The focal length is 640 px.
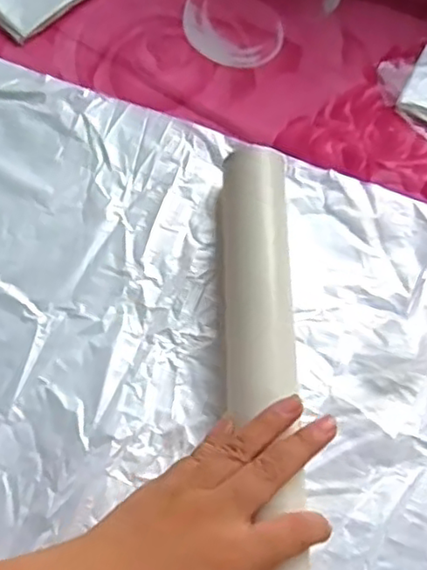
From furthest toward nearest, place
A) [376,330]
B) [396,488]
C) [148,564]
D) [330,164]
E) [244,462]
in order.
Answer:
[330,164]
[376,330]
[396,488]
[244,462]
[148,564]

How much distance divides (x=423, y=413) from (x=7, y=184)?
292mm

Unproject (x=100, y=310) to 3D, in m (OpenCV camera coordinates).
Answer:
(-0.069, 0.016, 0.382)

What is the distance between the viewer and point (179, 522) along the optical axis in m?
0.284

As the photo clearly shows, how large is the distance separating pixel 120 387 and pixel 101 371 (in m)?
0.015

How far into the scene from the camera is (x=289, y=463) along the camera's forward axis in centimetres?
31.0

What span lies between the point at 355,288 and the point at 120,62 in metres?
0.230

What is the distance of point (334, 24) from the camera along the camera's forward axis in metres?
0.487

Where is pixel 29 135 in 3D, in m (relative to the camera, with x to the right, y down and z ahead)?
(-0.124, -0.100, 0.422)

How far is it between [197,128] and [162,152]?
3.0 centimetres

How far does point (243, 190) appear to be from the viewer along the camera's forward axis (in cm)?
38.7

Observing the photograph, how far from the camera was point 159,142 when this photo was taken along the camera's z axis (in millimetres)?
430

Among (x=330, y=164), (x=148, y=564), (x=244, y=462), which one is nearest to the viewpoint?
(x=148, y=564)

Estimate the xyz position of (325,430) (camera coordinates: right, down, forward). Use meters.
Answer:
(0.056, 0.074, 0.325)

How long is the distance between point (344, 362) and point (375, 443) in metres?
0.050

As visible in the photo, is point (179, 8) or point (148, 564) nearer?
point (148, 564)

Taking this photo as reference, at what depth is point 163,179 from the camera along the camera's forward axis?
0.421 meters

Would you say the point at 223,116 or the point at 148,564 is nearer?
the point at 148,564

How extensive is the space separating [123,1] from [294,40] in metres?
0.131

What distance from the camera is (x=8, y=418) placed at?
0.353 meters

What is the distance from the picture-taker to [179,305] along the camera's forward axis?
39.0 cm

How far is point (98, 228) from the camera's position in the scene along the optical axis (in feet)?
1.324

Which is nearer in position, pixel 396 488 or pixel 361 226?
pixel 396 488
